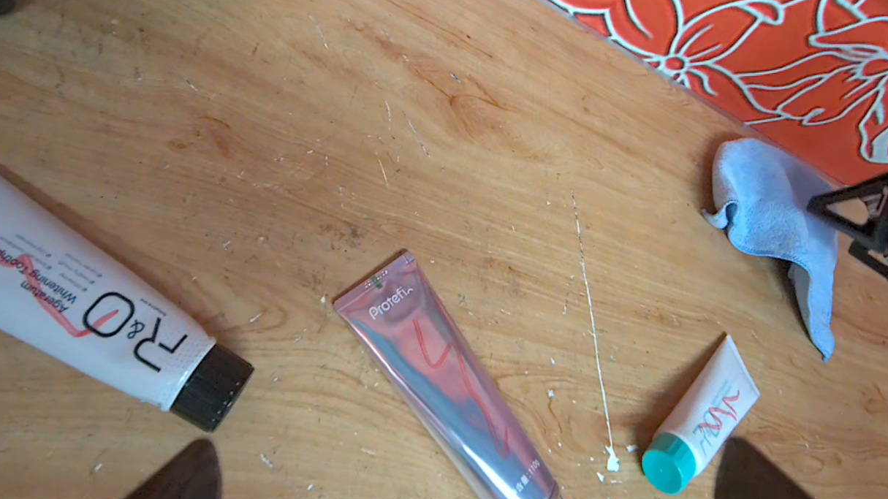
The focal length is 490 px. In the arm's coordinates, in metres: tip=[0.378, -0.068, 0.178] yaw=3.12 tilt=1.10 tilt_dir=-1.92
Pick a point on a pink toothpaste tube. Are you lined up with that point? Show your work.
Pink toothpaste tube: at (459, 412)
Where the gripper would land if lowered vertically: (270, 484)
Gap right in the image ~ 0.080 m
Gap up in the image ~ 0.030 m
Image right, in the arm's axes = (cos(yaw), sin(yaw)) = (cos(3.12), sin(3.12)) = (-1.000, 0.022)
Image up, in the arm's axes = (-sin(yaw), cos(yaw)) = (-0.022, -1.000)
Move = gap right * image right + gap up * image up = 0.080 * (-1.000, 0.022) + 0.030 * (-0.022, -1.000) = (-0.081, -0.028) m
Goal = tip + move = (0.378, -0.068) + (-0.081, -0.028) = (0.297, -0.096) m
Distance to move = sqrt((-0.081)**2 + (-0.028)**2) = 0.086 m
Lined up (within 0.02 m)? 0.086 >= 0.02, so no
